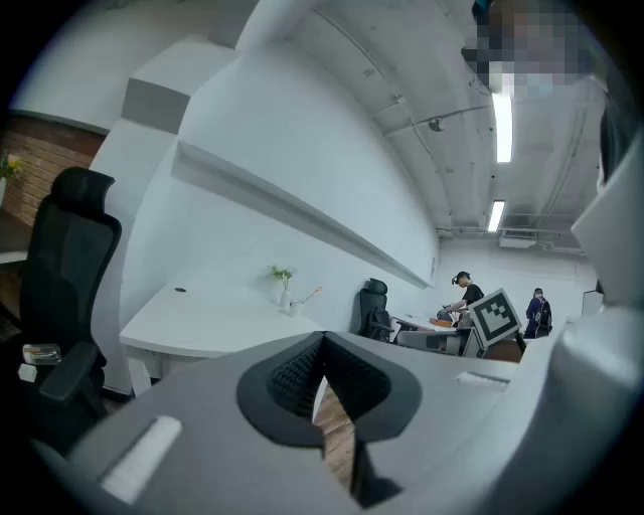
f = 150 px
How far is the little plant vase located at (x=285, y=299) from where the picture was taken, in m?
0.979 meters
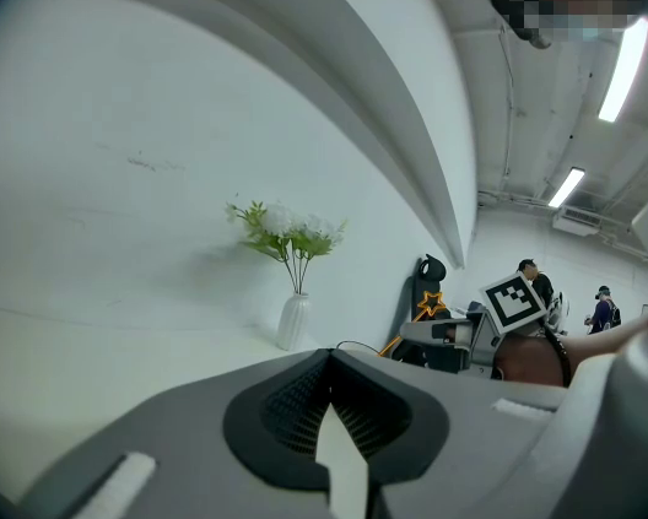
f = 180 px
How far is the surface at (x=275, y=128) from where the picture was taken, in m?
0.340 meters
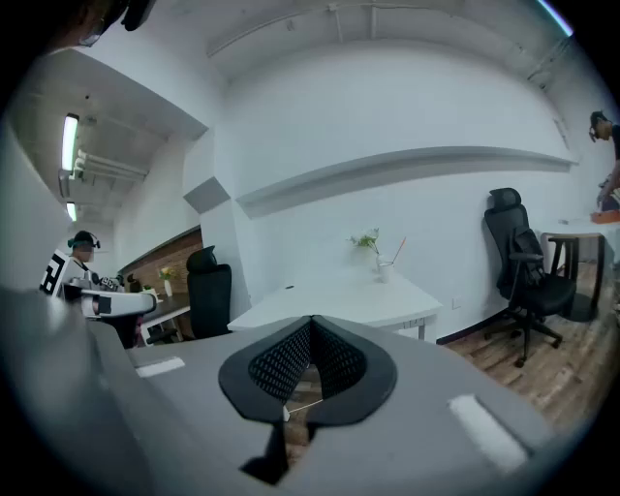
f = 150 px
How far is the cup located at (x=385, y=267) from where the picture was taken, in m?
0.660 meters
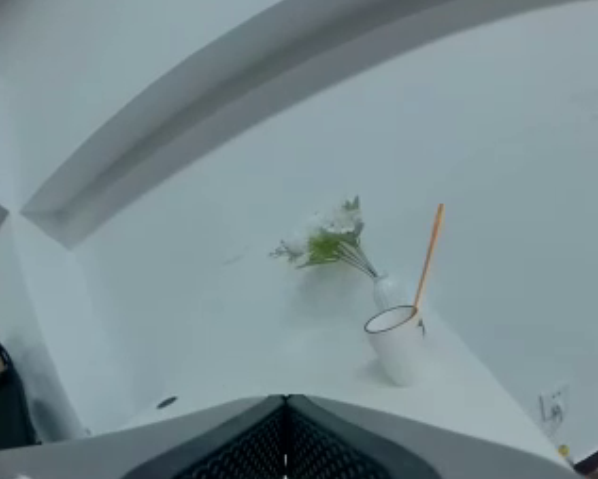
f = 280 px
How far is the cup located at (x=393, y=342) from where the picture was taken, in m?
0.342 meters
